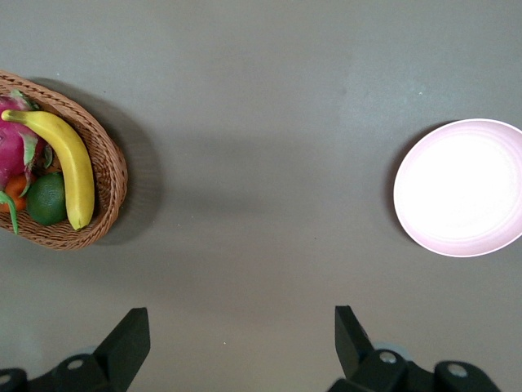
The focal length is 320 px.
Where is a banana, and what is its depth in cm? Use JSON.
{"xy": [47, 126], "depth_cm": 46.0}
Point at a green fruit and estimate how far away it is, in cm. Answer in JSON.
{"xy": [46, 193], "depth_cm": 48.5}
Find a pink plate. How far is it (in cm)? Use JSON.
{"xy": [457, 188], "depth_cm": 45.2}
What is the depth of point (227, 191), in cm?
51.4
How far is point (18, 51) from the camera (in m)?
0.514
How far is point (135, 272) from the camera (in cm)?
57.6
